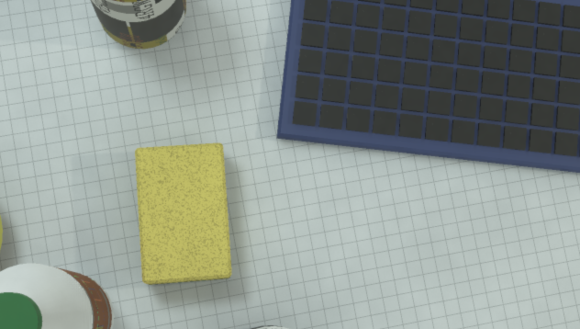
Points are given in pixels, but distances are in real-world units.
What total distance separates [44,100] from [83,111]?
0.03 meters

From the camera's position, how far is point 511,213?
731 mm

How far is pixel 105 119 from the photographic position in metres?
0.72

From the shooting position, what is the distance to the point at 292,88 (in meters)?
0.72

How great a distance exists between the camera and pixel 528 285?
2.378 feet

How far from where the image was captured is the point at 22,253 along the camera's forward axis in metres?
0.70

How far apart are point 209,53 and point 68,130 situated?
11.3cm

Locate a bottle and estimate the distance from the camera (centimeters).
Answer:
[39,321], 50.7 centimeters

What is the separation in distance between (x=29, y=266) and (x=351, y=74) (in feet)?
0.90

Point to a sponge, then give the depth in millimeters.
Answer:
(183,213), 679 millimeters

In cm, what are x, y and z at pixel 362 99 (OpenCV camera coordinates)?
(5.2, -4.6, 71.8)

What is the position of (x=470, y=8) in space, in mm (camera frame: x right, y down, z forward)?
(131, -113, 733)

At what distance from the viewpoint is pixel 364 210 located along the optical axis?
28.50 inches

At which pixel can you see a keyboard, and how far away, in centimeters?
[486,73], 72.7 centimeters

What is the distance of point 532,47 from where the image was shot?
735 millimetres

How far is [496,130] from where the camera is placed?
721 mm
